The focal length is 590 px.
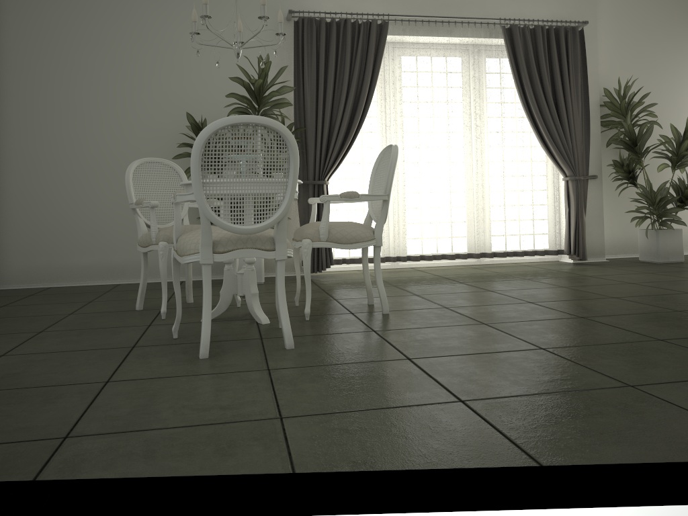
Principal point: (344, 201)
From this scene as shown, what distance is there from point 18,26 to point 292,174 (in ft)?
14.3

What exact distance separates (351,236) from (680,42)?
236 inches

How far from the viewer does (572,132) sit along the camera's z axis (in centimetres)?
638

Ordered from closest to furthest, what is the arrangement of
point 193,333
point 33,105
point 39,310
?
point 193,333 → point 39,310 → point 33,105

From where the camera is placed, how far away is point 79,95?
572 cm

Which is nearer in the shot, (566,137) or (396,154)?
(396,154)

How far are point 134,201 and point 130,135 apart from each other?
6.45 feet

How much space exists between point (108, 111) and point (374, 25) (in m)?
2.77

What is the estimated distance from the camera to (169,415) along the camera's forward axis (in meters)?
1.86

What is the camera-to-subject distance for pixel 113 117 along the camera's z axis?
5.77 metres

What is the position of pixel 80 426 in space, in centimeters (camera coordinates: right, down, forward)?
(-79, 68, 178)

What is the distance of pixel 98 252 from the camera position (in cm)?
572

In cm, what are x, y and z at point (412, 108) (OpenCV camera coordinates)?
(72, -99, 626)

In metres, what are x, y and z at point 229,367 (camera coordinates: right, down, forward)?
(-0.47, 0.68, 2.43)

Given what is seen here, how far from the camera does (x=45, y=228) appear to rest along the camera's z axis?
5633mm

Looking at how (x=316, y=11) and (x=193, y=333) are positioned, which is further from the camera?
(x=316, y=11)

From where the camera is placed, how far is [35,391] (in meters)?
2.17

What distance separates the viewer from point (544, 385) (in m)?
2.07

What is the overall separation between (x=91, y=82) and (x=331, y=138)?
2392 mm

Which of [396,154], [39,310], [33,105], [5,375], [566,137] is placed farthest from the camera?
[566,137]

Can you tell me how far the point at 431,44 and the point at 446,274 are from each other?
8.11 ft

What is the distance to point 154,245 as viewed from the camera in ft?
12.2

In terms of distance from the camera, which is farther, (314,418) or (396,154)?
(396,154)
